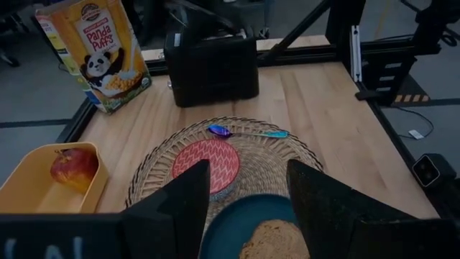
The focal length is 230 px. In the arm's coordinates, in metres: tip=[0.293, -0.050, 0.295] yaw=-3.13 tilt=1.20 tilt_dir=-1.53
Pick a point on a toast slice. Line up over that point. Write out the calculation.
Toast slice: at (277, 243)
Where the gripper would land: below the picture
Error right in the picture ~ 0.037 m
Error up in the picture ~ 0.081 m
Picture right, in the arm's axes = (cos(yaw), sin(yaw)) = (cos(-3.13), sin(-3.13)) = (-1.000, -0.012)
Picture up, in the arm's axes = (-sin(yaw), cos(yaw)) = (0.012, -1.000)
Move = error right * picture right + error up * picture up = 0.037 * (-1.000, -0.012) + 0.081 * (0.012, -1.000) = (-0.036, -0.081) m
Target = tip + move = (0.293, -0.050) + (-0.036, -0.081) = (0.257, -0.131) m
Distance to move = sqrt((-0.036)**2 + (-0.081)**2) = 0.089 m
Already lined up (within 0.02 m)? 0.089 >= 0.02, so no
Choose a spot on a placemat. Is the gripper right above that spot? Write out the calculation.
Placemat: at (266, 153)
Where the gripper would land: below the picture
Error right in the picture ~ 0.042 m
Error up in the picture ~ 0.267 m
Picture right, in the arm's axes = (cos(yaw), sin(yaw)) = (cos(-3.13), sin(-3.13)) = (-1.000, -0.012)
Picture up, in the arm's axes = (-sin(yaw), cos(yaw)) = (0.012, -1.000)
Move = error right * picture right + error up * picture up = 0.042 * (-1.000, -0.012) + 0.267 * (0.012, -1.000) = (-0.039, -0.268) m
Target = tip + move = (0.293, -0.050) + (-0.039, -0.268) = (0.254, -0.318) m
Distance to move = sqrt((-0.039)**2 + (-0.268)**2) = 0.271 m
Lined up (within 0.02 m)? 0.271 >= 0.02, so no
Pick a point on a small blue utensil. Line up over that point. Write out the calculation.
Small blue utensil: at (218, 129)
Where the gripper would land: below the picture
Error right in the picture ~ -0.060 m
Error up in the picture ~ 0.330 m
Picture right, in the arm's axes = (cos(yaw), sin(yaw)) = (cos(-3.13), sin(-3.13)) = (-1.000, -0.012)
Picture up, in the arm's axes = (-sin(yaw), cos(yaw)) = (0.012, -1.000)
Move = error right * picture right + error up * picture up = -0.060 * (-1.000, -0.012) + 0.330 * (0.012, -1.000) = (0.064, -0.329) m
Target = tip + move = (0.293, -0.050) + (0.064, -0.329) = (0.357, -0.379) m
Distance to move = sqrt(0.064**2 + (-0.329)**2) = 0.335 m
Already lined up (within 0.02 m)? 0.335 >= 0.02, so no
